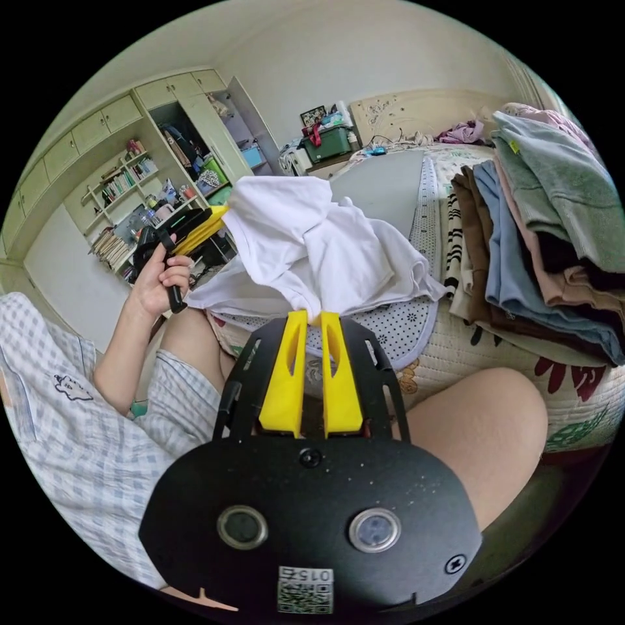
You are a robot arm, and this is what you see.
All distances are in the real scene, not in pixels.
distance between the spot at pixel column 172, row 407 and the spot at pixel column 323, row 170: 2.900 metres
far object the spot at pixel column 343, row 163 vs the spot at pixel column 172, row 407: the spot at pixel column 343, row 163
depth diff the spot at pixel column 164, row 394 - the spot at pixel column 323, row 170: -1.668 metres
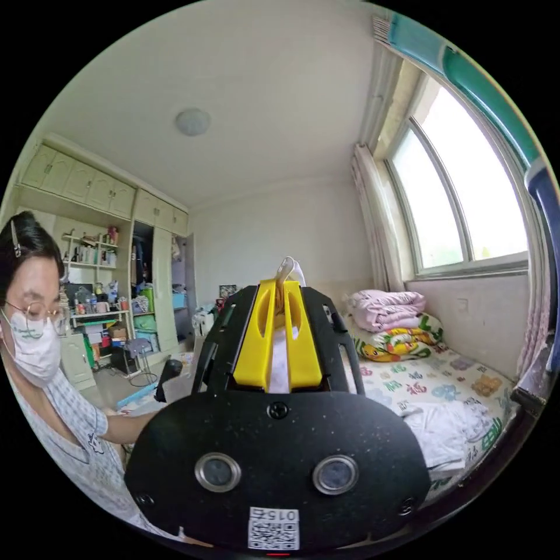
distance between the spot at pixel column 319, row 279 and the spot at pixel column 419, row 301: 1.972 metres
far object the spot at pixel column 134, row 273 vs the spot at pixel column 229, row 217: the spot at pixel column 229, row 217
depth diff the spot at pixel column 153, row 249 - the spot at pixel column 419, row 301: 1.579 metres
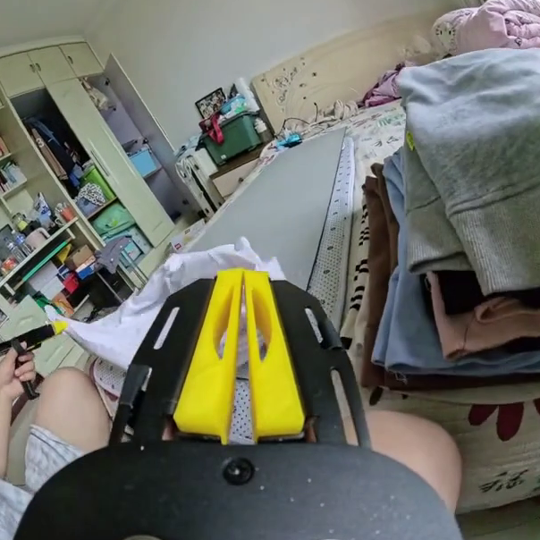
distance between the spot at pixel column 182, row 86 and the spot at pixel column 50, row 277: 2.954 metres
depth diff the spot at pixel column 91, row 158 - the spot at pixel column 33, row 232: 0.577 metres
